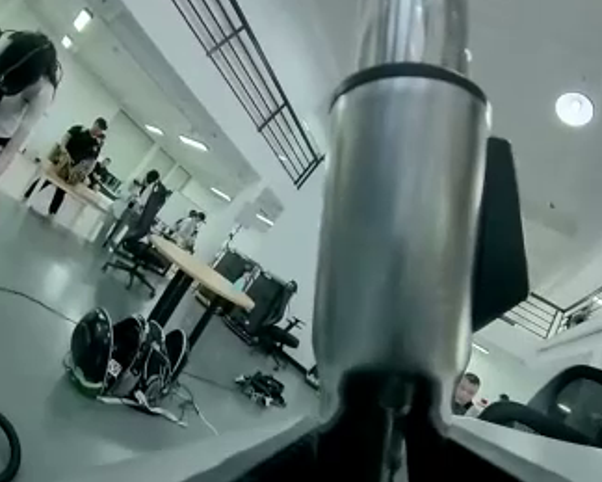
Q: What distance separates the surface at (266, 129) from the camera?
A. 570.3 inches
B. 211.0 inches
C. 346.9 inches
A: B. 211.0 inches
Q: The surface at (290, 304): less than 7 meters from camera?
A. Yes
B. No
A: A. Yes
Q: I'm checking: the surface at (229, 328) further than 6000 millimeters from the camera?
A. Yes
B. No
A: B. No
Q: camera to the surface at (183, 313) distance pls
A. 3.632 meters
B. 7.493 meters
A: A. 3.632 meters
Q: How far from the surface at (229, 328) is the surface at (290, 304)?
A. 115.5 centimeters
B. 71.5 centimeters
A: A. 115.5 centimeters
